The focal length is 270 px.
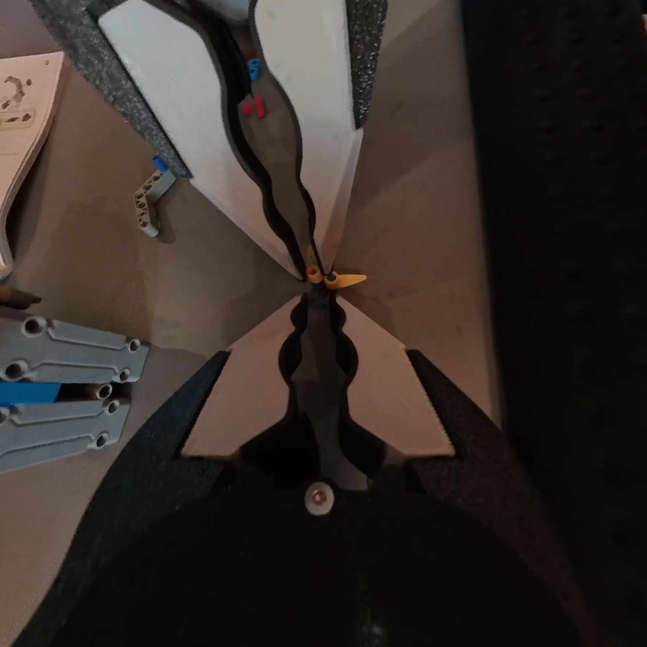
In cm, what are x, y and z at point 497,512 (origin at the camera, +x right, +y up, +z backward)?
(3.4, -3.7, -5.3)

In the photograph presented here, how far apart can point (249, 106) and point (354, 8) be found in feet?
0.49

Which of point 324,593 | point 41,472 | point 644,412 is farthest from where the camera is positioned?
point 41,472

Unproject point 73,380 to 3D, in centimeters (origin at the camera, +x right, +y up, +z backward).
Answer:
(-10.6, -2.4, -11.5)

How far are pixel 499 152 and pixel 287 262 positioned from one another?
142mm

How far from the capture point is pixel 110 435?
0.14 metres

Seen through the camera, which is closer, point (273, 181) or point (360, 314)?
point (360, 314)

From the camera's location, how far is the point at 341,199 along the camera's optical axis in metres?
0.11

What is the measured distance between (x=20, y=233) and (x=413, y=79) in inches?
11.31

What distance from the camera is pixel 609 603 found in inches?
3.95

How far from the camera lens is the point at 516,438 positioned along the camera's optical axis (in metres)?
0.13

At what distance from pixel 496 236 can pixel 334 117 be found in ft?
0.38

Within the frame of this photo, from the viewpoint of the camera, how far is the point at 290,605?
0.04 m

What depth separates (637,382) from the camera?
11.7 cm

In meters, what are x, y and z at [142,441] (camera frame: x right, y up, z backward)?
(-0.044, -0.029, -0.066)

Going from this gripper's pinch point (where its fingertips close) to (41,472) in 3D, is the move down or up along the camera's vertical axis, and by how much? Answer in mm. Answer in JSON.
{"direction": "down", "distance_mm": 94}

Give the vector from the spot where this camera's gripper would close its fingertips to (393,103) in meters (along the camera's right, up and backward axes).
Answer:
(0.048, 0.137, -0.033)

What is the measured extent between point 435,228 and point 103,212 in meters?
0.21

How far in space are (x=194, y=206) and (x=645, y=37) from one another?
0.947 ft

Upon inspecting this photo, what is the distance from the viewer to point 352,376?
9.4cm

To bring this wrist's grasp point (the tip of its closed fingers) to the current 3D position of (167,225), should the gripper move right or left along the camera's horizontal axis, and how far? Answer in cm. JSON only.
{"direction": "left", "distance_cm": 10.0}

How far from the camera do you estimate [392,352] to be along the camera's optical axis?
9.4 cm

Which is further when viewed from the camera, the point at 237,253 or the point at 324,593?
the point at 237,253

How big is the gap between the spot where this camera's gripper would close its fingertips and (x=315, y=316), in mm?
12

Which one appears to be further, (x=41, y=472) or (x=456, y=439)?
(x=41, y=472)

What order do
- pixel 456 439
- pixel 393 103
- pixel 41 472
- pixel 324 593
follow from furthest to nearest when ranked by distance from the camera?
pixel 393 103
pixel 41 472
pixel 456 439
pixel 324 593

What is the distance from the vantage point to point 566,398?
11.9 centimetres
